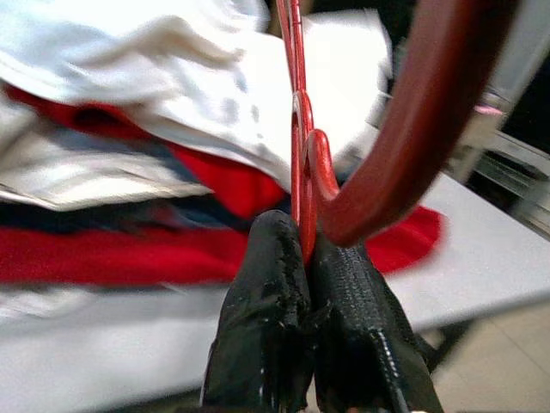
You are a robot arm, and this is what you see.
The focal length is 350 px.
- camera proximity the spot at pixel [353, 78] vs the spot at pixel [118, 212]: the spot at pixel [118, 212]
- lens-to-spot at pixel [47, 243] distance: 19.2 centimeters
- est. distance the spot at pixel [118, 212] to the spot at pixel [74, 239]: 2.9 centimeters
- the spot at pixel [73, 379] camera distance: 17.3 centimeters
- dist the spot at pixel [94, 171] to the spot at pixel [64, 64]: 6.4 centimeters
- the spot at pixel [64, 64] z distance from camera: 19.8 centimeters
